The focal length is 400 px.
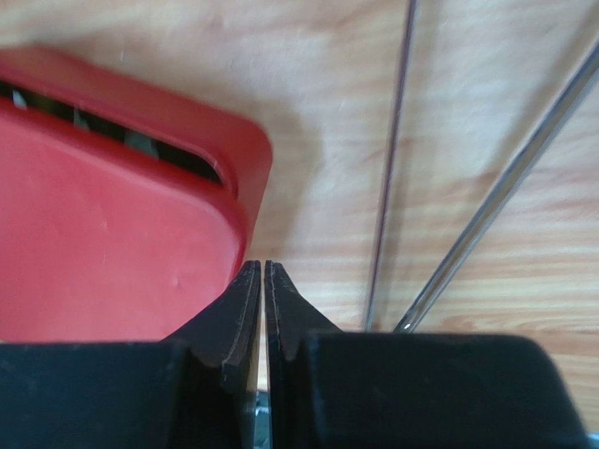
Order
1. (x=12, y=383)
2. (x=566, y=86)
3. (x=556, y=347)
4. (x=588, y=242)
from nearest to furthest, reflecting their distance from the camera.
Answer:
(x=12, y=383)
(x=566, y=86)
(x=588, y=242)
(x=556, y=347)

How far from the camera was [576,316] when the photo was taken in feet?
0.74

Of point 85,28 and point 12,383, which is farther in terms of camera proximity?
point 85,28

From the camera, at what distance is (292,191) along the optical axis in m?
0.24

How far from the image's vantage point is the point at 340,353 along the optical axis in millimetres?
34

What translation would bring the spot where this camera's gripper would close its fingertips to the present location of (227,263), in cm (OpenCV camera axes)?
(-1.9, 0.1, 3.3)

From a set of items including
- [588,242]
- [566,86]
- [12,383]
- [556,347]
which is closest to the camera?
[12,383]

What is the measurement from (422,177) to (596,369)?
0.15 m

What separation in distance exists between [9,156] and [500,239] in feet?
0.83

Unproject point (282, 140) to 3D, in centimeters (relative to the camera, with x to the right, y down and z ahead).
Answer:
(-1.0, -4.7, 22.5)

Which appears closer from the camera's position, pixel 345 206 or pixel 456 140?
pixel 456 140

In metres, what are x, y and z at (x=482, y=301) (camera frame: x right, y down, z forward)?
(0.102, 0.043, 0.237)

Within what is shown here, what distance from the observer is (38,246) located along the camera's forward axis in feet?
0.69

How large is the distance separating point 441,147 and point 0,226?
242 millimetres

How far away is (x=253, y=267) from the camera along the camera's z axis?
0.433ft

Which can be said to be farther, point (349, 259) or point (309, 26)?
point (349, 259)

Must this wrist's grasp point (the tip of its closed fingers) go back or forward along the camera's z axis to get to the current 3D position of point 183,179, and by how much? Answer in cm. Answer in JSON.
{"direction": "forward", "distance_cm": 2.5}

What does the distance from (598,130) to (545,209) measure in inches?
1.62

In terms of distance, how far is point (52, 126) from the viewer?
177 mm

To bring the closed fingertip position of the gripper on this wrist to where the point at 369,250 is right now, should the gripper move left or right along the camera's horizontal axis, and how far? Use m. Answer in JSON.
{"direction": "right", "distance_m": 0.055}

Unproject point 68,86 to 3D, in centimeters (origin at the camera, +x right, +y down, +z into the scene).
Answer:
(-11.7, -7.0, 19.2)

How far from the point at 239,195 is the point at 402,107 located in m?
0.09

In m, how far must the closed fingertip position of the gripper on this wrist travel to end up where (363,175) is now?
0.10

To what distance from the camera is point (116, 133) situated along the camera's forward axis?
188 millimetres

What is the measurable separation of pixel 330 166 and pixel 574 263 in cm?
13.2

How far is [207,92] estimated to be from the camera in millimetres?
223

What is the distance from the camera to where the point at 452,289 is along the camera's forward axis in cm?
23.8
